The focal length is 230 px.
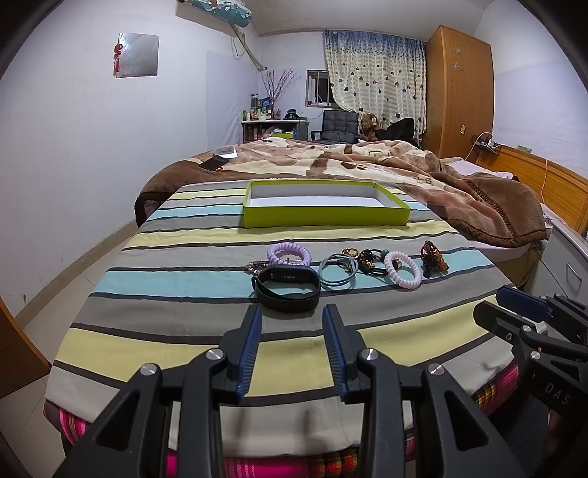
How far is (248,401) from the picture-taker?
125 millimetres

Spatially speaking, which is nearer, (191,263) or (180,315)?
(180,315)

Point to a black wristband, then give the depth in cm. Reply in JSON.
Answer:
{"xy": [287, 289], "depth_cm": 22.3}

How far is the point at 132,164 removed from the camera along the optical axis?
1228mm

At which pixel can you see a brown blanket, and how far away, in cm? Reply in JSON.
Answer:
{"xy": [423, 166], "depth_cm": 115.6}

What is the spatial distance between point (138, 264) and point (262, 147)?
118.8cm

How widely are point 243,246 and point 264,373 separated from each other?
0.181 m

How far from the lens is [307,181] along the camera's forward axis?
0.455 metres

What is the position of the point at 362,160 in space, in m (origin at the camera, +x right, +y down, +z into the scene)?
(0.415, -0.527, 1.180)

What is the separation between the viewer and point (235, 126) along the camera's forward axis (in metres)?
2.312

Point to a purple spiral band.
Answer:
(289,254)

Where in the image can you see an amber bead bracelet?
(434, 258)

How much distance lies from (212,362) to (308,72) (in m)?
3.182

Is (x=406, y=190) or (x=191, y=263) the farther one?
(x=406, y=190)

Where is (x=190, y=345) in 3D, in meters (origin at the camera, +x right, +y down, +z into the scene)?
(-0.081, 0.075, 0.159)

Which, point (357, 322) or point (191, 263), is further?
point (191, 263)

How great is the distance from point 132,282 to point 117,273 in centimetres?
4.0

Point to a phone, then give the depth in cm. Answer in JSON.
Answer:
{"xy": [214, 163], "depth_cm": 95.0}

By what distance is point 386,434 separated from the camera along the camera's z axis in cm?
4.1

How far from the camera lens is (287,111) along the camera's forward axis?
2506 millimetres

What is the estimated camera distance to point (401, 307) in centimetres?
19.9

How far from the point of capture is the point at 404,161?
1.098 metres

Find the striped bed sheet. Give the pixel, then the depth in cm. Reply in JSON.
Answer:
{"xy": [176, 291], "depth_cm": 21.4}
